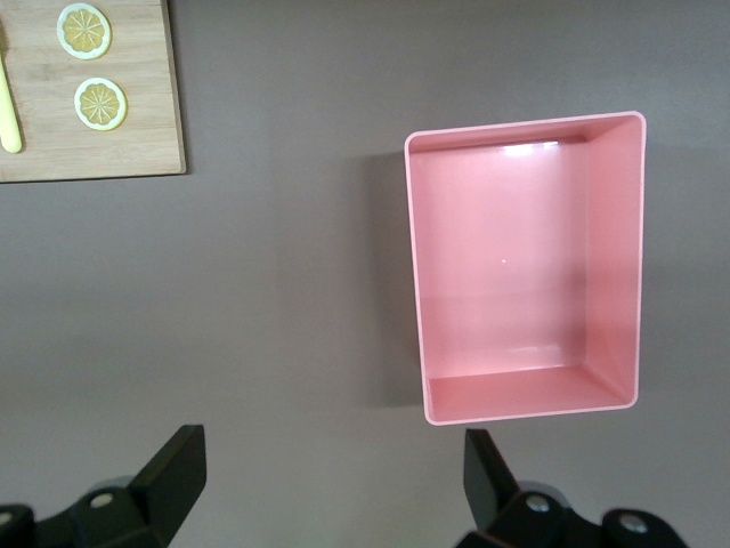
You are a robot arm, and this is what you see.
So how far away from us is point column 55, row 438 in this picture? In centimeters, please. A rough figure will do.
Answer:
Roughly 62 centimeters from the viewpoint.
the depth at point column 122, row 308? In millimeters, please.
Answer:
581 millimeters.
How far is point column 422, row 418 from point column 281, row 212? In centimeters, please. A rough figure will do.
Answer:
It's about 34 centimeters.
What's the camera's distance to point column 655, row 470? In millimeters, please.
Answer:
Looks like 624 millimeters.
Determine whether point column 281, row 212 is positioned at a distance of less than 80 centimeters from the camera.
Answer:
Yes
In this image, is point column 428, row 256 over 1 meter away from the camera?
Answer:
No
